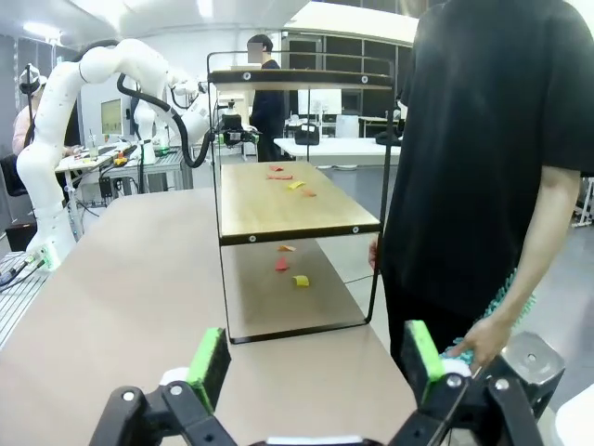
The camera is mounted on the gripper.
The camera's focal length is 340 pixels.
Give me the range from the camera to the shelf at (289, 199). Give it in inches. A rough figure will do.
20
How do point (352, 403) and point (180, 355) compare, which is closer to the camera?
point (352, 403)
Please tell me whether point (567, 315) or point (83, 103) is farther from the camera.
point (83, 103)
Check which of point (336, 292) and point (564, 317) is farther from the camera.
point (564, 317)
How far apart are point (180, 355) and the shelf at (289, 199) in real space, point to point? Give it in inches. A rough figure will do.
11
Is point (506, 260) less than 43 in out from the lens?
yep
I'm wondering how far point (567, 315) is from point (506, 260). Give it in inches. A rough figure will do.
73
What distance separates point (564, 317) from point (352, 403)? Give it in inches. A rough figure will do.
83
